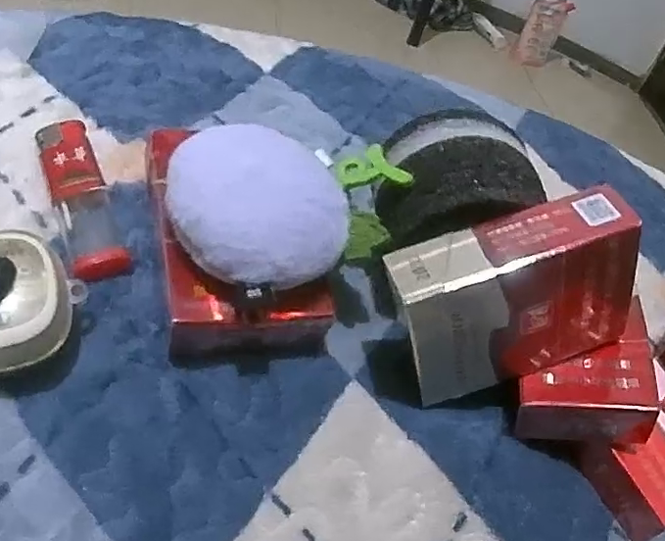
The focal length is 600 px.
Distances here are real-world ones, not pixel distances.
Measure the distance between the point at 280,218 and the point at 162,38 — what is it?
192 millimetres

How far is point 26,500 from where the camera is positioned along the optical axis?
0.158 m

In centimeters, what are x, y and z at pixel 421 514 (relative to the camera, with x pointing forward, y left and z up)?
(19.3, -3.3, -8.0)

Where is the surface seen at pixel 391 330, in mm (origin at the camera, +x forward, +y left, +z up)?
(236, -23, -23)

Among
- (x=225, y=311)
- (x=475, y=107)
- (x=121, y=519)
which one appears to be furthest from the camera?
(x=475, y=107)

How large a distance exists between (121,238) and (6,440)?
90 mm

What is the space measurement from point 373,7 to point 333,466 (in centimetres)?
181.2

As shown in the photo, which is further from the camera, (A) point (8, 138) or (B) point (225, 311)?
(A) point (8, 138)

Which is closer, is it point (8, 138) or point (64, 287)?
point (64, 287)

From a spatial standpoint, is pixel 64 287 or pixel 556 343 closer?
pixel 64 287

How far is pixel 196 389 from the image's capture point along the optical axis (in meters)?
0.198

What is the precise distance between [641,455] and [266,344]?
158 millimetres

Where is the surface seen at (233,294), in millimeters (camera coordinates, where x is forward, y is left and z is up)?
(196, 32, -8)

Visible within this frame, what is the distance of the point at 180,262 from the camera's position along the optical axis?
197 mm

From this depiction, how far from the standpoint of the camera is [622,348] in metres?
0.217

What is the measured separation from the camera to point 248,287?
7.36 inches

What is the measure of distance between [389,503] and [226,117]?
193 millimetres

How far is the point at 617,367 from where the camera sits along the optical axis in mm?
212

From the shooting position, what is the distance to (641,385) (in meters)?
0.205

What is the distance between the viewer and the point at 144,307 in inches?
8.33

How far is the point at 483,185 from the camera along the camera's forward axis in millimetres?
201

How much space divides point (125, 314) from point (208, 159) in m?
0.064

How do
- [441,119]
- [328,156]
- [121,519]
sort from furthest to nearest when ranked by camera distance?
1. [328,156]
2. [441,119]
3. [121,519]
